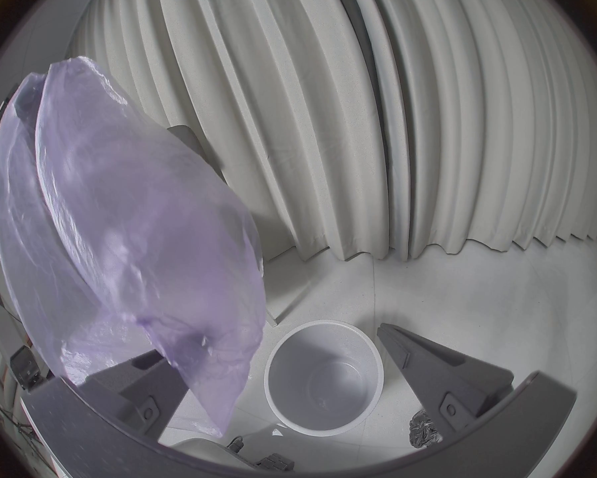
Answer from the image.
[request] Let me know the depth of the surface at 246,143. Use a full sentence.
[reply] The camera sees the surface at 246,143 at a depth of 26.2 inches.
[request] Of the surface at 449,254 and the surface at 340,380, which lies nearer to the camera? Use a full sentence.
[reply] Weighing the surface at 449,254 against the surface at 340,380 for camera distance, the nearer is the surface at 340,380.
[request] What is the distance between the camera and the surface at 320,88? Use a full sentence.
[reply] Relative to the camera, the surface at 320,88 sits at a depth of 17.0 inches.
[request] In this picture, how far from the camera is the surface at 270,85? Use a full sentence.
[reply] Looking through the camera, the surface at 270,85 is about 19.0 inches away.
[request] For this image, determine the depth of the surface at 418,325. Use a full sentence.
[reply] In camera coordinates, the surface at 418,325 has a depth of 18.2 inches.
